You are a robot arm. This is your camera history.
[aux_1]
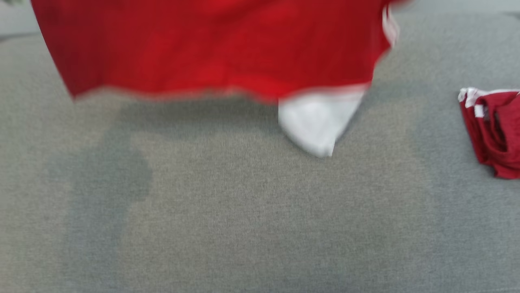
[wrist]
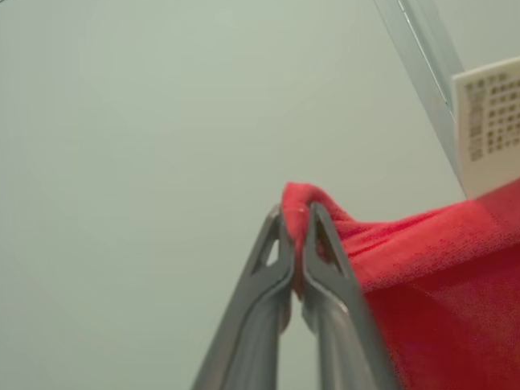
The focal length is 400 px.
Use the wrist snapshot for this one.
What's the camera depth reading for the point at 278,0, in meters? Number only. 0.475
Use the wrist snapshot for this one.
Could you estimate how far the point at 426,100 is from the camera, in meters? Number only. 0.484
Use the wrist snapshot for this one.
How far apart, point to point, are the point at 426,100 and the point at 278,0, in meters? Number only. 0.222
